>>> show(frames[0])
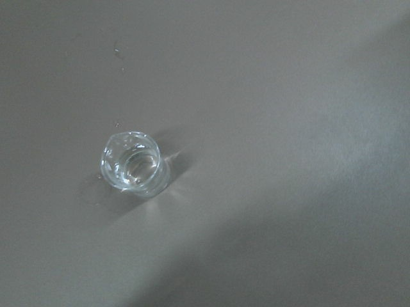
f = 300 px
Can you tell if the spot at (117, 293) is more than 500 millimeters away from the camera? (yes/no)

no

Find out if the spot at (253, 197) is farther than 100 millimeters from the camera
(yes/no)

yes

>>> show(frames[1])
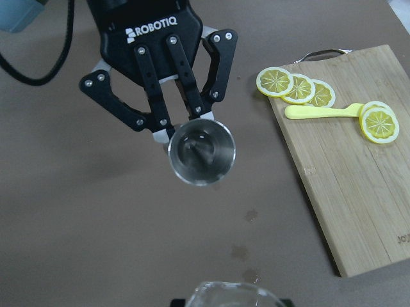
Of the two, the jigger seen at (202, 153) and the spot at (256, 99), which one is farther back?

spot at (256, 99)

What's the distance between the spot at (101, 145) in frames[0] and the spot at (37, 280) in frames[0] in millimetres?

142

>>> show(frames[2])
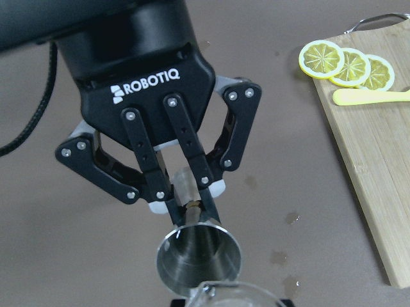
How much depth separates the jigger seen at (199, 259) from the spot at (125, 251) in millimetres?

186

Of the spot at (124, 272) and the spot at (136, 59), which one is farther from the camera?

spot at (124, 272)

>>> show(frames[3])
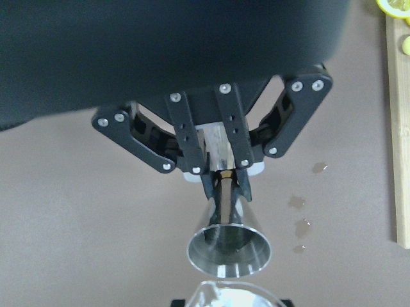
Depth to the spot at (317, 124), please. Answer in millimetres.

364

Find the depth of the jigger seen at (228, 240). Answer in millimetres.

188

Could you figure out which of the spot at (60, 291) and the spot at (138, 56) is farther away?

spot at (60, 291)

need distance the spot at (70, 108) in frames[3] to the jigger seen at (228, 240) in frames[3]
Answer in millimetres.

145

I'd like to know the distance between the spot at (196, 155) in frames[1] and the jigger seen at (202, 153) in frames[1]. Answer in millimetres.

5

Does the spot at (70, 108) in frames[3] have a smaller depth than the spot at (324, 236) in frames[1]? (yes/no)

yes

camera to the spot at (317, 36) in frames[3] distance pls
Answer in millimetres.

62

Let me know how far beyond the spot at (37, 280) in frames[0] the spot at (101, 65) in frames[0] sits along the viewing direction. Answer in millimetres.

61

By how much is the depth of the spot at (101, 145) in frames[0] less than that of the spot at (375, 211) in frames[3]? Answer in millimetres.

57

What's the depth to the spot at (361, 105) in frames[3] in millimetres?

357

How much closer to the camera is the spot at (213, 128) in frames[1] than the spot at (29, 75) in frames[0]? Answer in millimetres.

116

